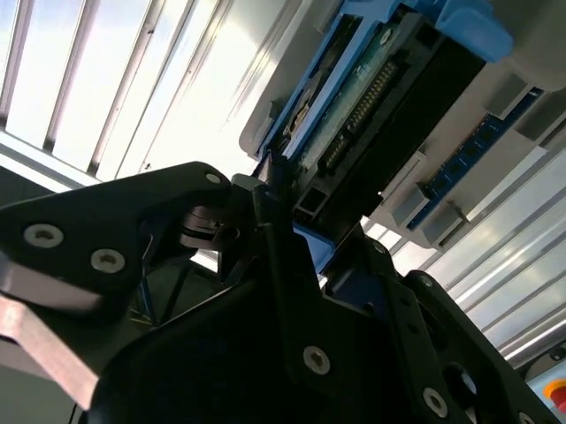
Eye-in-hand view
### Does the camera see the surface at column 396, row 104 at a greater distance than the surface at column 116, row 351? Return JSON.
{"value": true}

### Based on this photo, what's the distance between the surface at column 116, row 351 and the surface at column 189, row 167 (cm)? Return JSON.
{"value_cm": 6.1}

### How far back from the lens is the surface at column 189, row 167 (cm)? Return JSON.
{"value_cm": 11.2}

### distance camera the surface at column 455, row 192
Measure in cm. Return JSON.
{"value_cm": 30.1}

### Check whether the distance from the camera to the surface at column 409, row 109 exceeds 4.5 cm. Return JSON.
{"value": true}

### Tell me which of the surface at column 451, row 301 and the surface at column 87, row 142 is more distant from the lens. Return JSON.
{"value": "surface at column 87, row 142"}

